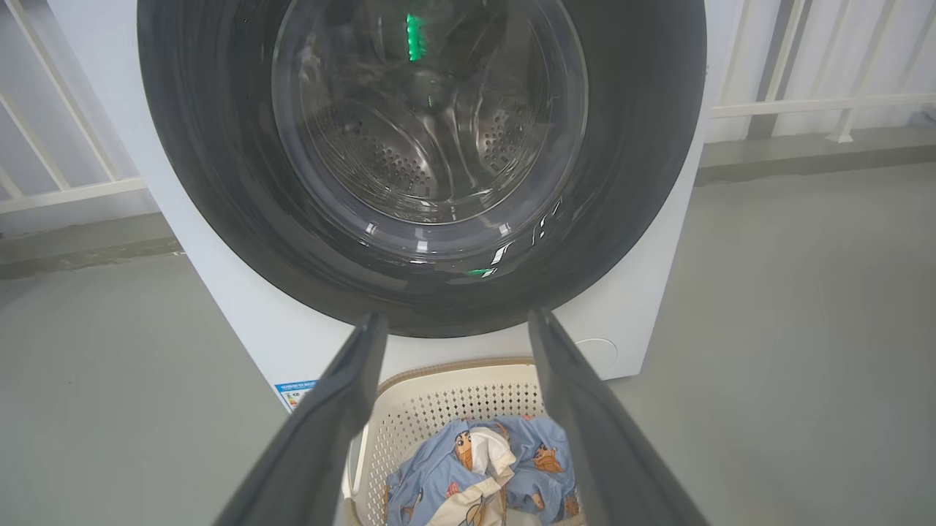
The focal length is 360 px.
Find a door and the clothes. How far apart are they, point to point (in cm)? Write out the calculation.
Door: pixel (629, 183), depth ≈ 35.9 cm
Clothes: pixel (545, 446), depth ≈ 47.1 cm
Difference in the image plane ≈ 32.7 cm
Depth difference = 47.1 - 35.9 = 11.2 cm
Total distance = sqrt(difference in the image plane^2 + depth difference^2) = sqrt(32.7^2 + 11.2^2) = 34.6 cm
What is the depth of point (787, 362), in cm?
60.6
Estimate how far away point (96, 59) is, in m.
0.281
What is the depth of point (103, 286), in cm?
100.4
